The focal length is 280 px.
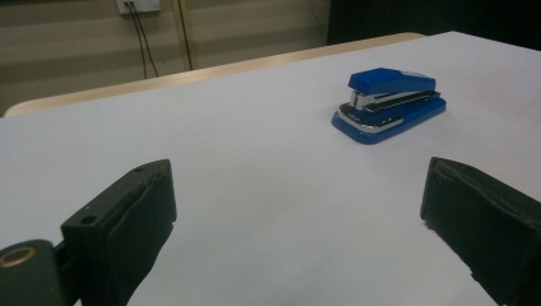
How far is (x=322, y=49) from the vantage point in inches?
22.40

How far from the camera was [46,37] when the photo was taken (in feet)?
3.50

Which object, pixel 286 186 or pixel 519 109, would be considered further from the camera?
pixel 519 109

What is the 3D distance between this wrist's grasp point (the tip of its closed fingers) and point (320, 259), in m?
0.09

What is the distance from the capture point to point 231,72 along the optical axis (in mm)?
472

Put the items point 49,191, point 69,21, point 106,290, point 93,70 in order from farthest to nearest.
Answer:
point 93,70 → point 69,21 → point 49,191 → point 106,290

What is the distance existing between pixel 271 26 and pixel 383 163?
150.4cm

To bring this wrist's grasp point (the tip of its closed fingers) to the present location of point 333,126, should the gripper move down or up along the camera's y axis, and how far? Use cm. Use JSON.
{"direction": "up", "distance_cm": 3.5}

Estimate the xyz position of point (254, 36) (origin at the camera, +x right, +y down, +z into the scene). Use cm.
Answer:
(-9.1, -65.1, 153.9)

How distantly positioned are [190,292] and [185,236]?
3.9cm

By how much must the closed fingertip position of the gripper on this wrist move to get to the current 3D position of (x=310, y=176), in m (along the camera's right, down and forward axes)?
(0.023, 0.012, 0.117)

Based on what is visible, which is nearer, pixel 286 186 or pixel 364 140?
pixel 286 186

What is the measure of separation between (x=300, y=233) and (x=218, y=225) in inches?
2.22

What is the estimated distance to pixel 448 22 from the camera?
1.00m

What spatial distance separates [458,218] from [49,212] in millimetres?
251

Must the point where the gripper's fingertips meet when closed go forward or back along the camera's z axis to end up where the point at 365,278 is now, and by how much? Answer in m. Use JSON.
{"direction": "forward", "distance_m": 0.047}

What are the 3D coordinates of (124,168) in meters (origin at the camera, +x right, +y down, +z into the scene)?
(-0.127, 0.014, 0.240)

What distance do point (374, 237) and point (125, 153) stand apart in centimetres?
22.4

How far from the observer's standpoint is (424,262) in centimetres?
16.8

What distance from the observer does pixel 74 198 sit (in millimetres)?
213

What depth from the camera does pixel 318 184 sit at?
224 mm

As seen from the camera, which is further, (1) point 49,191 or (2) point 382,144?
(2) point 382,144

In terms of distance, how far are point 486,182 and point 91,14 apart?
140.7 centimetres

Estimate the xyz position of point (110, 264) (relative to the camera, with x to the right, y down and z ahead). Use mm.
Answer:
(-35, 25, 60)

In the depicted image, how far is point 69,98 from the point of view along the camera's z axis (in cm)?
39.3

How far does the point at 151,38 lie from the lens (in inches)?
49.95

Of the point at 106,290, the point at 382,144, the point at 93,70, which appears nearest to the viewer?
the point at 106,290
